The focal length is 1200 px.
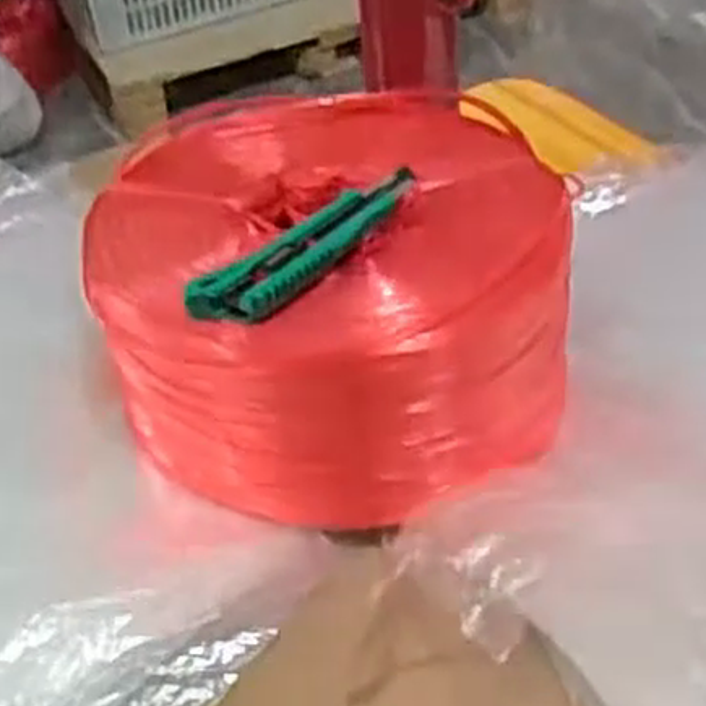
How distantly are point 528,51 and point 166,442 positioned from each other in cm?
166.9

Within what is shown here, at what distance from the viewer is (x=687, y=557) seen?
571mm

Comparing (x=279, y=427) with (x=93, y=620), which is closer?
(x=93, y=620)

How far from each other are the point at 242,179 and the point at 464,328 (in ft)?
0.59

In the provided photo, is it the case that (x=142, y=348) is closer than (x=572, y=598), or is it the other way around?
(x=572, y=598)

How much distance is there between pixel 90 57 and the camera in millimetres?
2212

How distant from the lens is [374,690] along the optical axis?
0.58m

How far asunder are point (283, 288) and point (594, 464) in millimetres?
183

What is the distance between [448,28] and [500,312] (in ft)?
0.81

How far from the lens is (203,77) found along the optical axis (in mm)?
2272

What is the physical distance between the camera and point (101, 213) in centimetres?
70.1

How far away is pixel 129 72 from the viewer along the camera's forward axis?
2.22 meters

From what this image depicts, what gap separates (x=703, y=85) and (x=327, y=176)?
1.54 meters

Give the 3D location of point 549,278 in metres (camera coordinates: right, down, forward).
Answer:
(0.102, -0.038, 0.628)

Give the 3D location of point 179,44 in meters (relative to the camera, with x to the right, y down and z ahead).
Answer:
(-0.316, -0.558, 2.231)

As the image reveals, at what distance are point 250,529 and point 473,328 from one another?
0.16 m

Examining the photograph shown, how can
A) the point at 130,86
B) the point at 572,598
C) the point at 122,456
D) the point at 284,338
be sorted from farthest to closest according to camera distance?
the point at 130,86 → the point at 122,456 → the point at 284,338 → the point at 572,598

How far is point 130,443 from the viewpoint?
0.74m

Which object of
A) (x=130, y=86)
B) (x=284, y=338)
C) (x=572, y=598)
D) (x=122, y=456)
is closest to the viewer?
(x=572, y=598)

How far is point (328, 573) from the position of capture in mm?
633

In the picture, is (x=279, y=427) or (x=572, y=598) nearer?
(x=572, y=598)

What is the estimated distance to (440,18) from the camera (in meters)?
0.78

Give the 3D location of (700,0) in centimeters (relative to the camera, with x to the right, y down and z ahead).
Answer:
(63.2, -63.7, 224.8)
